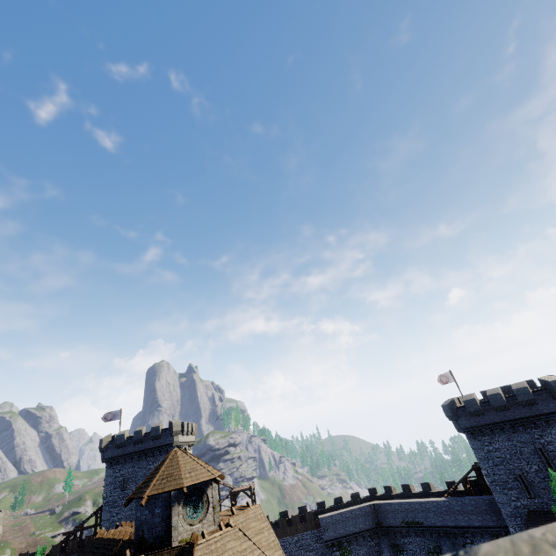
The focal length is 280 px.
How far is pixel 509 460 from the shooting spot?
29.7 meters

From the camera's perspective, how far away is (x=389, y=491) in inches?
1705

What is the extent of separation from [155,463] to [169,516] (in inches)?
1118

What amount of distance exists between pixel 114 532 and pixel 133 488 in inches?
757

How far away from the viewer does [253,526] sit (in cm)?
2055

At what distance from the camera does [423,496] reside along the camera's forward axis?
39.9 meters

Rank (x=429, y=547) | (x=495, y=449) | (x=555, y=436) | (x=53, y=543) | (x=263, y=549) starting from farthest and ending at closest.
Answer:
(x=53, y=543), (x=429, y=547), (x=495, y=449), (x=555, y=436), (x=263, y=549)

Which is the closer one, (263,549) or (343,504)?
(263,549)

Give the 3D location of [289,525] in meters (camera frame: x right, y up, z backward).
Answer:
(1.68, -37.63, -42.51)

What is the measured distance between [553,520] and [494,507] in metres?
6.51

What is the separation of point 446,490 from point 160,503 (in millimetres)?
39729

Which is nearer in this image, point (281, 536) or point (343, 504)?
point (281, 536)

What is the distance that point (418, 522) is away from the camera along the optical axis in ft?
119

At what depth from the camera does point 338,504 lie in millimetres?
43944

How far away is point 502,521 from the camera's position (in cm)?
3117

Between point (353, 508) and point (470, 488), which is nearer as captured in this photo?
point (470, 488)

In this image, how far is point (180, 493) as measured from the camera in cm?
1823

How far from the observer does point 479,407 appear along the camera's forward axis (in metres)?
31.6

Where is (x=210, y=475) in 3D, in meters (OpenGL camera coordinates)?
(-4.76, -13.86, -19.61)

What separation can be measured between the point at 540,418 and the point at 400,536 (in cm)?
2481

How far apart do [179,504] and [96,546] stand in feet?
43.3

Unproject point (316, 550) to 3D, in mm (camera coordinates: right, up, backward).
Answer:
(5260, -37482, -38520)

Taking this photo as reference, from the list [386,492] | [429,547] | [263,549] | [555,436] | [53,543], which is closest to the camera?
[263,549]
